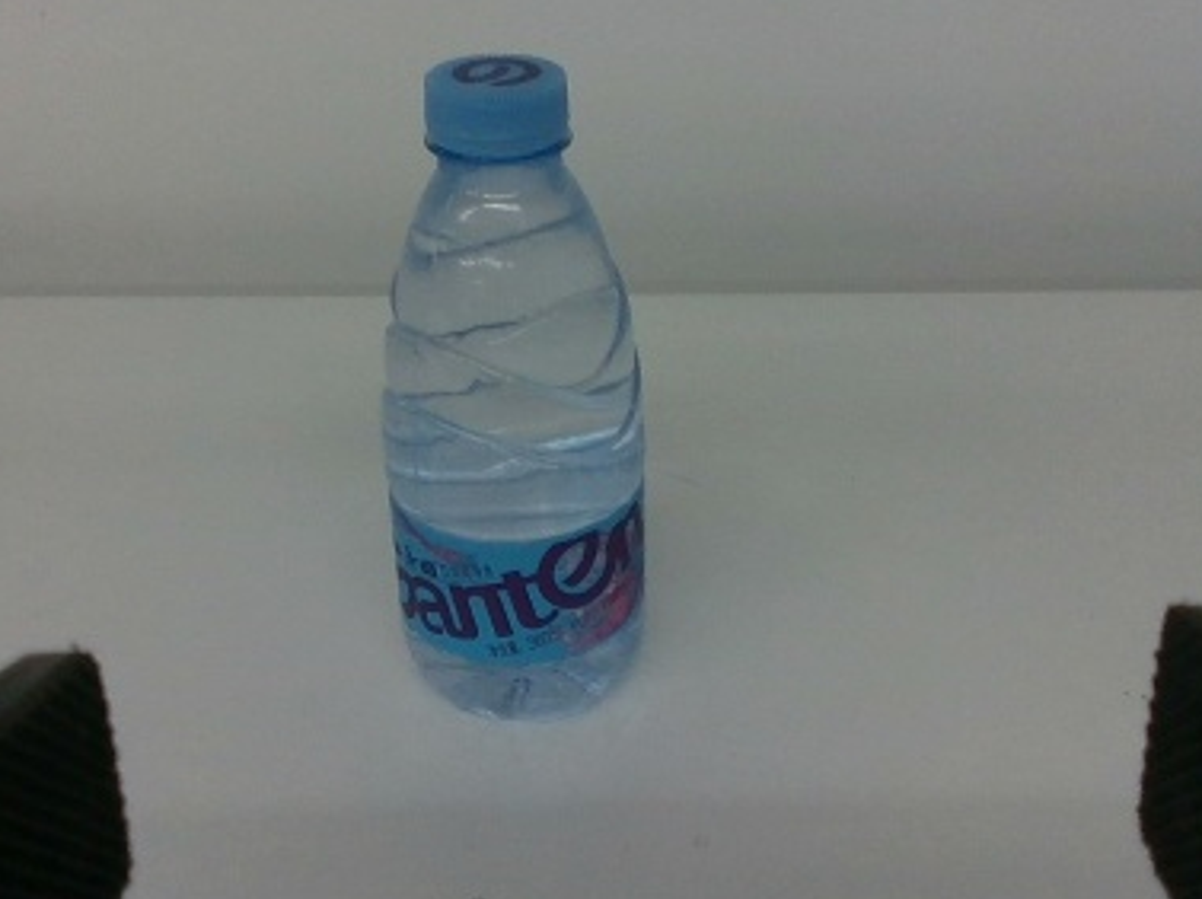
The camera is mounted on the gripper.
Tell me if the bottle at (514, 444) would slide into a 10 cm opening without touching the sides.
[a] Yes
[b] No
a
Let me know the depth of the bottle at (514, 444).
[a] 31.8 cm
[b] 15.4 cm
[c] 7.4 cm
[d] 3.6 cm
a
